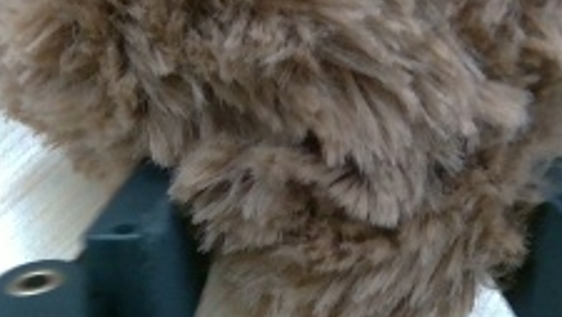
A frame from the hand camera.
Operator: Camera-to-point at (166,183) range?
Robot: 91 mm
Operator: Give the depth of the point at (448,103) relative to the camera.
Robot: 77 mm
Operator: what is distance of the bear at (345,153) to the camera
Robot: 79 mm
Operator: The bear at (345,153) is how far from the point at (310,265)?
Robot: 20 mm
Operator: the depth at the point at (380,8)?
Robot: 74 mm
